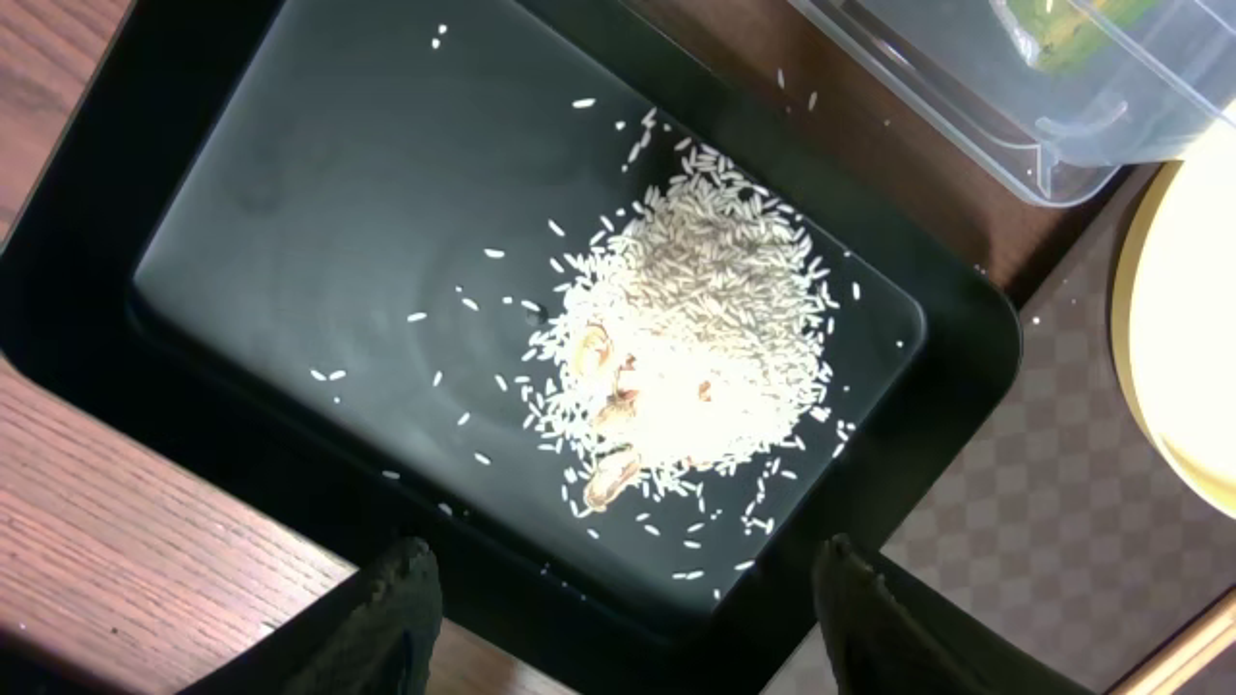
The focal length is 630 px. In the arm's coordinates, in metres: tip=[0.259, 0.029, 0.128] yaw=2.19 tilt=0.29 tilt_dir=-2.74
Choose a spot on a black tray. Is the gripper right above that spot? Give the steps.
Black tray: pixel (182, 356)
Spot straight below the gripper: (597, 378)
Gap right in the picture ≈ -0.147 m
Gap up in the picture ≈ 0.007 m
Picture right, in the arm's axes = (cos(yaw), sin(yaw)) = (cos(2.19), sin(2.19)) = (-0.580, 0.814)
Picture up, in the arm's axes = (-sin(yaw), cos(yaw)) = (-0.814, -0.580)
Move = gap right · picture right + gap up · picture up = -0.147 · (-0.580, 0.814) + 0.007 · (-0.814, -0.580) = (0.080, -0.124) m
Target = tip + move = (0.259, 0.029) + (0.080, -0.124) = (0.339, -0.095) m
Distance to move = √(0.080² + (-0.124)²) = 0.148 m
Lined up (within 0.02 m)? 0.148 ≥ 0.02, so no
